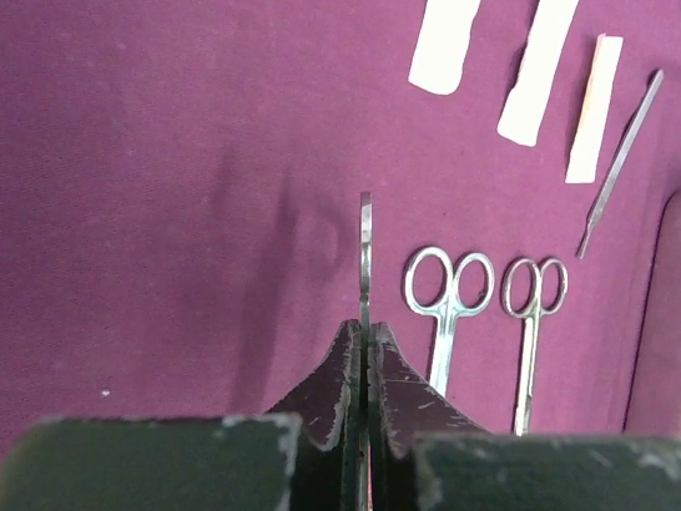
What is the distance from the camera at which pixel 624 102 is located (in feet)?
0.866

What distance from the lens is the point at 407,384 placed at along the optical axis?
0.093 metres

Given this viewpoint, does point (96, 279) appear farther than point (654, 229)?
No

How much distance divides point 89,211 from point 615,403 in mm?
307

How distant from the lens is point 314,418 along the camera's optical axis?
3.05 inches

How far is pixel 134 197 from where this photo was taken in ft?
0.463

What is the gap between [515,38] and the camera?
21.4 centimetres

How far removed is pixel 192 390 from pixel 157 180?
0.216 feet

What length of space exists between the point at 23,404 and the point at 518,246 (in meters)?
0.201

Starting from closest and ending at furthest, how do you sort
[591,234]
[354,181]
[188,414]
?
[188,414]
[354,181]
[591,234]

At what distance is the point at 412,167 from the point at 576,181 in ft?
0.361

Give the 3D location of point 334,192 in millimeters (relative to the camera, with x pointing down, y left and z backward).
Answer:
(-22, 2, -175)

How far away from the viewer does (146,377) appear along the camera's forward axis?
147mm

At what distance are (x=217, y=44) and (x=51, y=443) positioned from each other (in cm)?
13.9

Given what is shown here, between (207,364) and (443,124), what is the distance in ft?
0.423

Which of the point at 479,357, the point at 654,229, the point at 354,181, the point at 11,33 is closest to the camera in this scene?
the point at 11,33

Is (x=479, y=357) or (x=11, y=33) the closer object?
(x=11, y=33)

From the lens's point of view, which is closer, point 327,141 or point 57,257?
point 57,257

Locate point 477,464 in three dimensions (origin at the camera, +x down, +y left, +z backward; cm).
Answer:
(1.4, -0.9, -3.1)

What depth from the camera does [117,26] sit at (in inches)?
5.31

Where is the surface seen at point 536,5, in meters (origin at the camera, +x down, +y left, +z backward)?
(-0.113, -0.089, -0.218)

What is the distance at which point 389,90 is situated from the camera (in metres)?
0.183

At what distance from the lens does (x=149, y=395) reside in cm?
14.8
